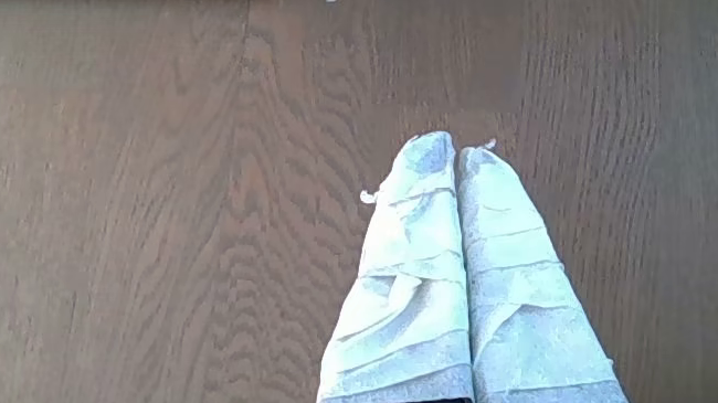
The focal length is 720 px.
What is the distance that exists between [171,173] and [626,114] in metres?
0.42

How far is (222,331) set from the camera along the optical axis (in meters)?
0.64

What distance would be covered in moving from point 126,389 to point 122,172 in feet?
0.64

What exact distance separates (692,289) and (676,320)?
31 millimetres

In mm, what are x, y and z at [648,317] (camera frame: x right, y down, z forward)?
(253, 101, 619)

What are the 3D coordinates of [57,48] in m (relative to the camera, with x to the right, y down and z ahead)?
(-0.290, -0.149, 0.698)

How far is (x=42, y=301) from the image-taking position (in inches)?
25.76

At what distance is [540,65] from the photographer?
0.67m

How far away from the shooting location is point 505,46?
0.67 metres

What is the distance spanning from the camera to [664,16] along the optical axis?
66.6 centimetres

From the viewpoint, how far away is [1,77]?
696mm

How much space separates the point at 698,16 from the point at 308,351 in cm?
47.7

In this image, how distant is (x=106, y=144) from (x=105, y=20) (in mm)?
125

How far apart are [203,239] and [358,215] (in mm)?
142

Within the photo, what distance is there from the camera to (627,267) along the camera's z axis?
2.060 ft

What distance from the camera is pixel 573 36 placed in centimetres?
66.8

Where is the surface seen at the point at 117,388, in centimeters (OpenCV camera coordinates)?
(-21.1, 16.4, 63.7)

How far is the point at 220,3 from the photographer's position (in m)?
0.70
